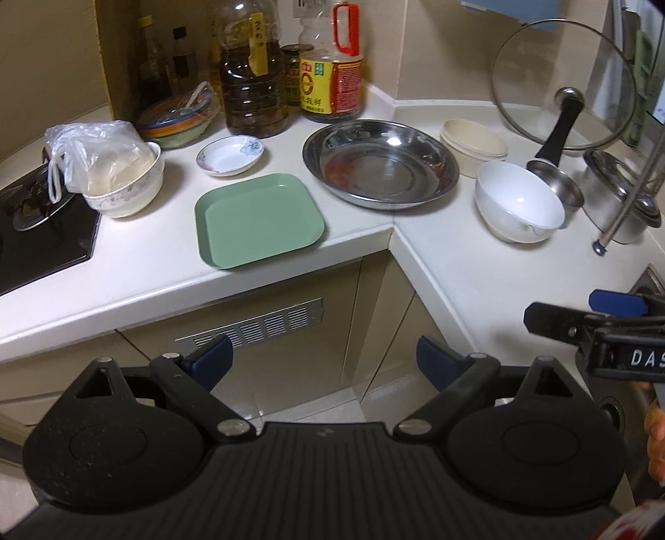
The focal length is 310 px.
[request] What's the z-distance of pixel (461, 18) from the camera?
[1] 0.243 meters
[2] 0.367 meters
[reply] [2]
[request] how far away is pixel (158, 73) from the camera in this shot
[1] 0.267 meters
[2] 0.893 meters
[3] 0.488 meters
[reply] [3]
[request] Camera-to-pixel (522, 274) range?
[1] 0.221 meters
[2] 0.150 meters
[3] 0.326 meters
[reply] [3]
[request] Pixel (158, 73) is how far from pixel (286, 264)?
[1] 0.177 meters
[2] 0.303 meters
[3] 0.888 meters
[4] 0.518 meters
[reply] [4]
[request] quick check: pixel (528, 153) or pixel (286, 264) closer to cam?
[1] pixel (286, 264)
[2] pixel (528, 153)
[reply] [1]
[request] I want to know how far pixel (493, 85) is from the camera.
[1] 0.325 meters
[2] 0.487 meters
[reply] [2]
[request] Could you estimate how far pixel (333, 214) is from the camera?
[1] 0.667 meters
[2] 0.382 meters
[reply] [2]
